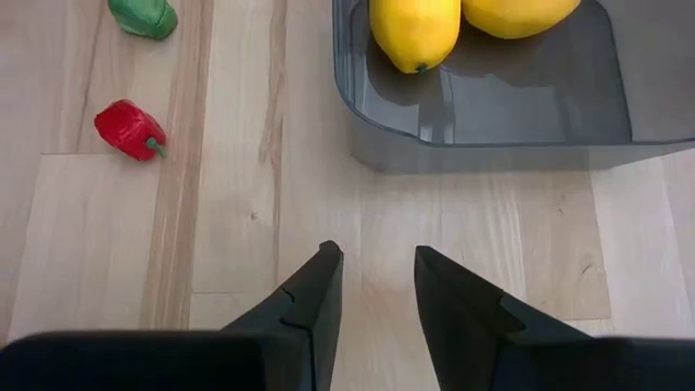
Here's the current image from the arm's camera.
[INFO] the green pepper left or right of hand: left
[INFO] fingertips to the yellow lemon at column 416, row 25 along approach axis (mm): 103
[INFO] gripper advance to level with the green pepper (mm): 135
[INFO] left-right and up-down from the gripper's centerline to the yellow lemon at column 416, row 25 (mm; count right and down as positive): [+23, -75]
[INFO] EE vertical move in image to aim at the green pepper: up
